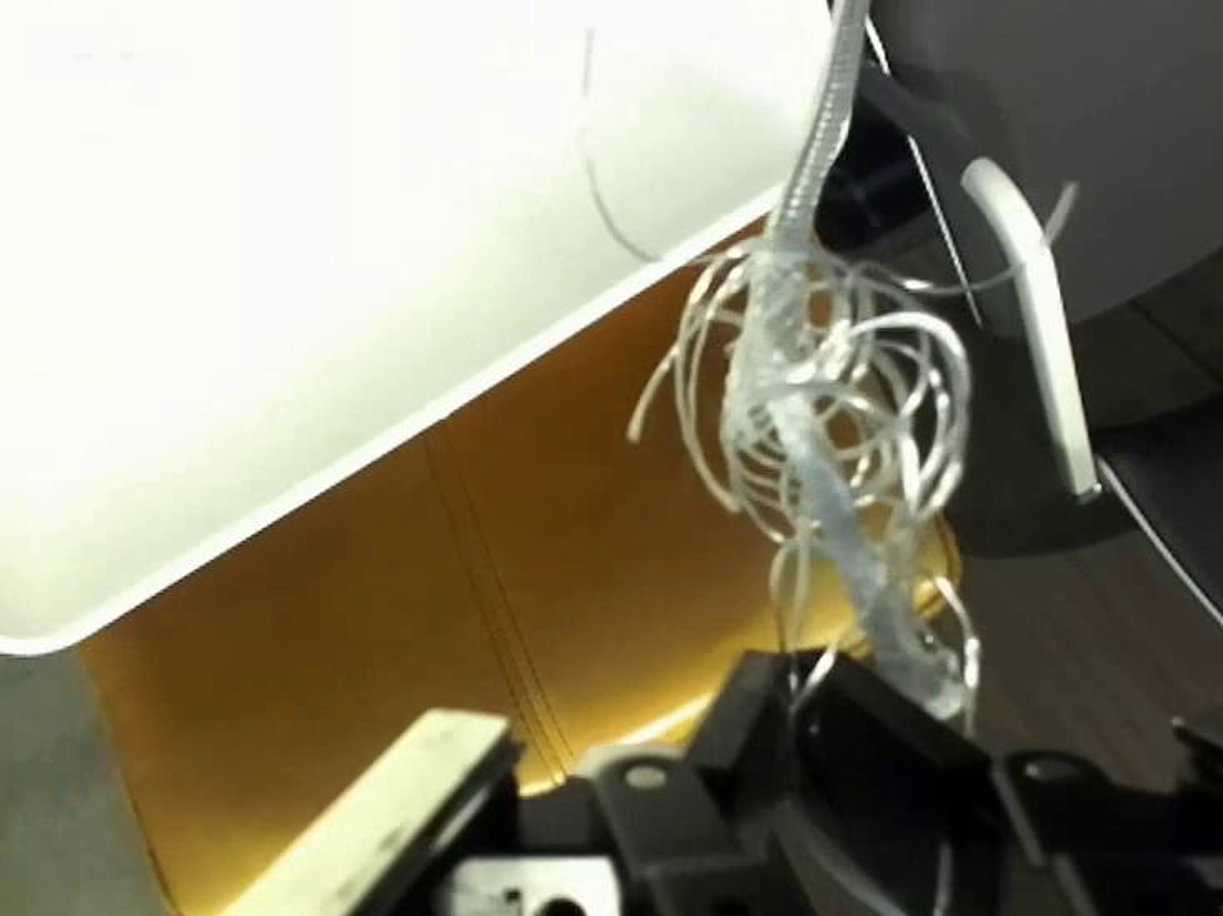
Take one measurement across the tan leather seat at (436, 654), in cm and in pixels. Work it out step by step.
Real span ≈ 27.1 cm
Endpoints: (146, 836), (701, 489)
Span in the image = sqrt((701 - 146)^2 + (836 - 489)^2) = 655 px
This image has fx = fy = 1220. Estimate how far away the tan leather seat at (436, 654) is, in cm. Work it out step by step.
Distance from the camera = focal length * real span / span in the image = 1220 * 27.1 / 655 = 50.5 cm
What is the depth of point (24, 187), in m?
0.508
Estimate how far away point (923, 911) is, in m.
0.139
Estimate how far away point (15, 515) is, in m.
0.514
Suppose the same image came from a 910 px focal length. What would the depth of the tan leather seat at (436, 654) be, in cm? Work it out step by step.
Distance from the camera = focal length * real span / span in the image = 910 * 27.1 / 655 = 37.7 cm
